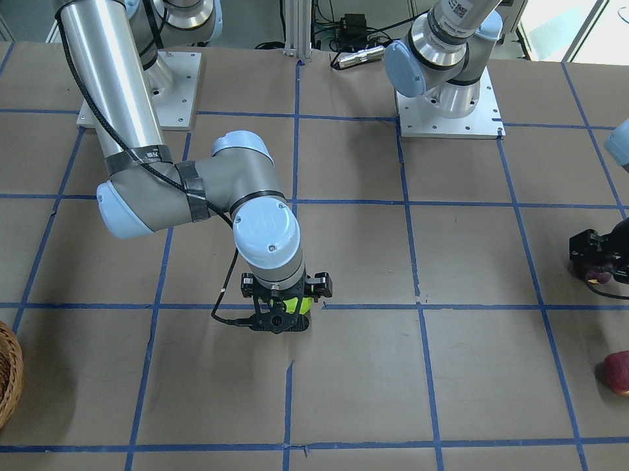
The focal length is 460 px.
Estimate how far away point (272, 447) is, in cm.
73.3
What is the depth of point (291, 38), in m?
1.144
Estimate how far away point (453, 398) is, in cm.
78.6
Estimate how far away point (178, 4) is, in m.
0.840
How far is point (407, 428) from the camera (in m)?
0.758
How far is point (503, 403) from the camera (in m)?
0.785
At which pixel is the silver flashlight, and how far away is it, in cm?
(360, 56), 118.2 cm
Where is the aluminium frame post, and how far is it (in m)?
(298, 14), 1.086 m
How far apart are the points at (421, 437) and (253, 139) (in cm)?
54.5
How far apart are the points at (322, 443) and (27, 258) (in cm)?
65.2
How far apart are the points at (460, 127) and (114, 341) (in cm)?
86.7
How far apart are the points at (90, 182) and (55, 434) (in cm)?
50.2
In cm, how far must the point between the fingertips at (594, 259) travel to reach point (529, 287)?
13.4
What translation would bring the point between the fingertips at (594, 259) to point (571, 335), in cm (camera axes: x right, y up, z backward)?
-6.1, -14.1, 3.1
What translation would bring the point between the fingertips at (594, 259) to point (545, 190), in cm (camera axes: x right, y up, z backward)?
-3.1, 14.9, -13.6
